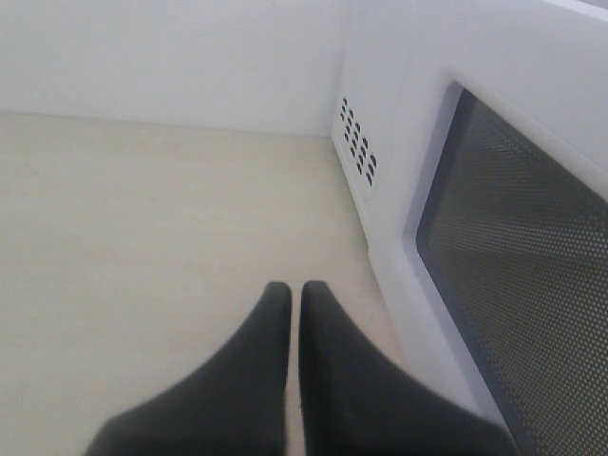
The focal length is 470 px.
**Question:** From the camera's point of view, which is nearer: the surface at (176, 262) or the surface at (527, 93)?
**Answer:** The surface at (527, 93).

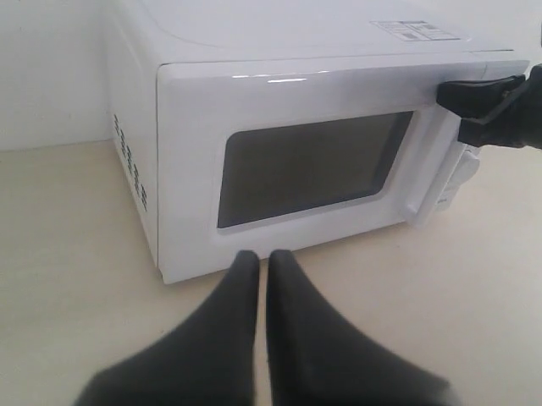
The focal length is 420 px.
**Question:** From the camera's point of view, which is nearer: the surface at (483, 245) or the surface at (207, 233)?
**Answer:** The surface at (207, 233).

